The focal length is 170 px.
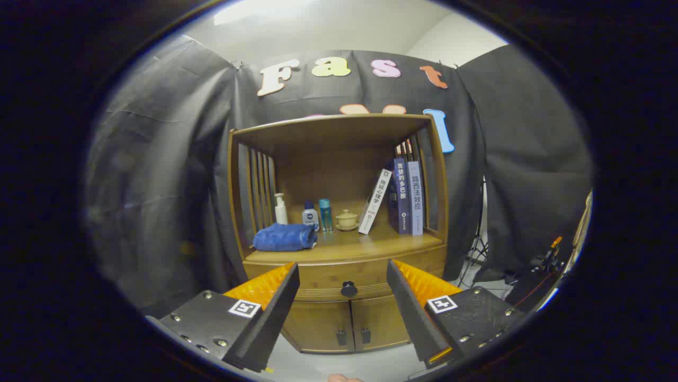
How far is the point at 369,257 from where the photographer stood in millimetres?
399

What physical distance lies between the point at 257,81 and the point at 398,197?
111.5cm

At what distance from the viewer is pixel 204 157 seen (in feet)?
2.058

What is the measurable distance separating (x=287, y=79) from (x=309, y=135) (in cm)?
67.2

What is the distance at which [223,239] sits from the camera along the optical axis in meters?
0.716

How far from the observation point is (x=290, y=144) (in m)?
0.560

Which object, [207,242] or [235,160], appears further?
[207,242]

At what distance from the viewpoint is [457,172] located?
0.810m

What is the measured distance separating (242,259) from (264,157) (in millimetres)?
446

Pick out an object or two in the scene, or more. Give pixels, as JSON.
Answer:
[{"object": "ceiling panel", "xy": [254, 14]}]

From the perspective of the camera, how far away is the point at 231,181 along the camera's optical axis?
0.382 meters

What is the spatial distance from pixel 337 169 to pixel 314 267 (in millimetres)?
484

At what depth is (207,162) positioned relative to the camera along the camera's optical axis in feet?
2.139

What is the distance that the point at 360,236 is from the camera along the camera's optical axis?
568 mm

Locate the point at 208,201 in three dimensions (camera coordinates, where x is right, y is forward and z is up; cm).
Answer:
(-66.6, 67.5, -2.2)

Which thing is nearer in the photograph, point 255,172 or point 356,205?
point 255,172

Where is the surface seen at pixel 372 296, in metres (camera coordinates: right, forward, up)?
(0.076, 0.372, -0.289)

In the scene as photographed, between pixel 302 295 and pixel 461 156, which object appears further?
pixel 461 156
